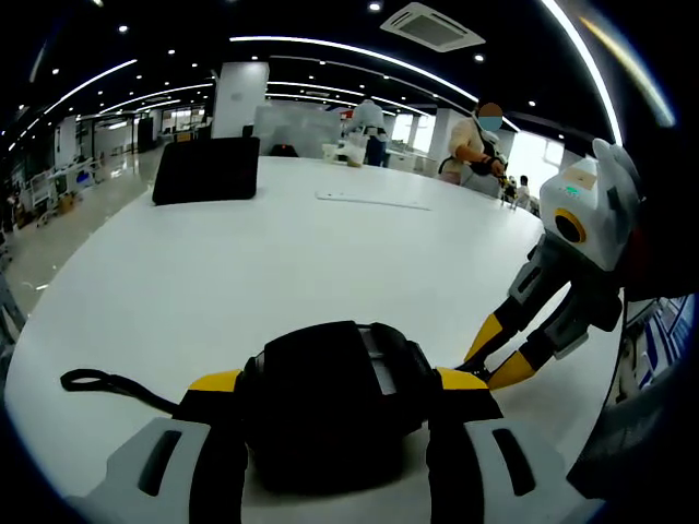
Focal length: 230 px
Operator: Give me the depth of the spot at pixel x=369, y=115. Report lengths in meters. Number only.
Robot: 2.38
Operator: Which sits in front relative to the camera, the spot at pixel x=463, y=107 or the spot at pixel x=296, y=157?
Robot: spot at pixel x=296, y=157
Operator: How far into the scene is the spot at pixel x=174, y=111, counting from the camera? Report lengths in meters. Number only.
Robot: 3.38
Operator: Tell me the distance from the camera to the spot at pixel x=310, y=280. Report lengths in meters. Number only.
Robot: 0.25
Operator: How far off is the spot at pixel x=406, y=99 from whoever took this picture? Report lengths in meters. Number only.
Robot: 4.99
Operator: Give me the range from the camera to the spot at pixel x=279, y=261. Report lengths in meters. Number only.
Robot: 0.26
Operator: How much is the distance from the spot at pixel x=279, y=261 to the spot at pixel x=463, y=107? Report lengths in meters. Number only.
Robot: 6.49
